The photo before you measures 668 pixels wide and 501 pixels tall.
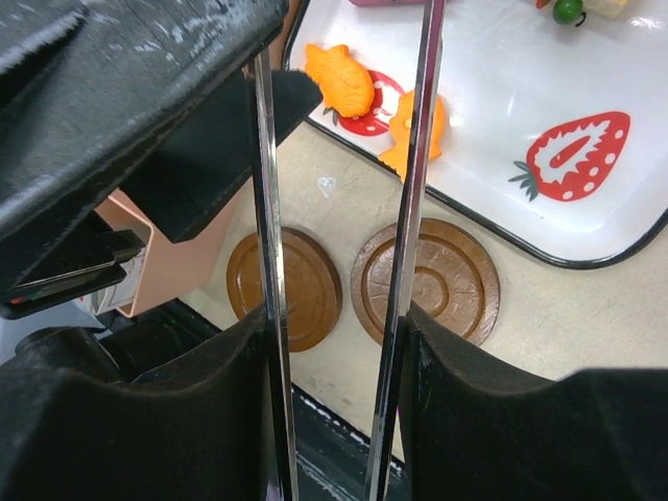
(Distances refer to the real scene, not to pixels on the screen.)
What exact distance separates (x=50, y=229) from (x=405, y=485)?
14.19 inches

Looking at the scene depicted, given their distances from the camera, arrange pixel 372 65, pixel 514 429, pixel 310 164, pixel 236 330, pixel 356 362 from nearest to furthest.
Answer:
pixel 514 429
pixel 236 330
pixel 372 65
pixel 310 164
pixel 356 362

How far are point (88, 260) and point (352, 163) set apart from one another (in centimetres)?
22.3

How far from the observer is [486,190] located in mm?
270

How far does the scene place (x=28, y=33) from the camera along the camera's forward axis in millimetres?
71

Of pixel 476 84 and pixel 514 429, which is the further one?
pixel 476 84

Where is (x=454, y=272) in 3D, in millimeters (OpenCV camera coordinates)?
(80, 12, 288)

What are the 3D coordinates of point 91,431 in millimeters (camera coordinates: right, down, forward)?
(-23, 16, 37)

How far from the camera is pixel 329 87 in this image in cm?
28.1

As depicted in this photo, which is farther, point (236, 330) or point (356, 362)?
point (356, 362)

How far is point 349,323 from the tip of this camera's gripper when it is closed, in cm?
19.6

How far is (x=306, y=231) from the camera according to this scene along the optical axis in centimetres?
33.8

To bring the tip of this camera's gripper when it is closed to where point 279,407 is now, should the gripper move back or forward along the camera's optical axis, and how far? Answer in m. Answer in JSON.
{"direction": "back", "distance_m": 0.032}

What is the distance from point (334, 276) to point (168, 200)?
0.635ft

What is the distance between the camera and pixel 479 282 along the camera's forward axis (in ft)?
0.924

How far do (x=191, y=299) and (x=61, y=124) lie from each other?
0.357 meters

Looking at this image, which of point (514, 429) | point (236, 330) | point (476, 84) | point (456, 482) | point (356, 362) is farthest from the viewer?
point (356, 362)

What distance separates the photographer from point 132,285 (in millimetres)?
302

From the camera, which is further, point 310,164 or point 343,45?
point 310,164

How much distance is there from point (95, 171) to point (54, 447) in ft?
0.177

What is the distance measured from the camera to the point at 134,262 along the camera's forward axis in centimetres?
29.0

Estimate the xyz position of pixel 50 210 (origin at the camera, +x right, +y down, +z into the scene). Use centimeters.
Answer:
(-5.1, -0.8, 7.1)

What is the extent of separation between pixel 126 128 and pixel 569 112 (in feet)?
0.829

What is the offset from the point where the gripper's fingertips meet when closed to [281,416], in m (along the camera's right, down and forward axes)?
(-0.016, 0.031, -0.030)

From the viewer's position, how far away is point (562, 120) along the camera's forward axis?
0.245m

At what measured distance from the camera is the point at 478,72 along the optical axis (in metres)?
0.258

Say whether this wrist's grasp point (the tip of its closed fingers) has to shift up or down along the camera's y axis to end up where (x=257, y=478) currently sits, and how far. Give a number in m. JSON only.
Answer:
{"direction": "down", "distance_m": 0.034}
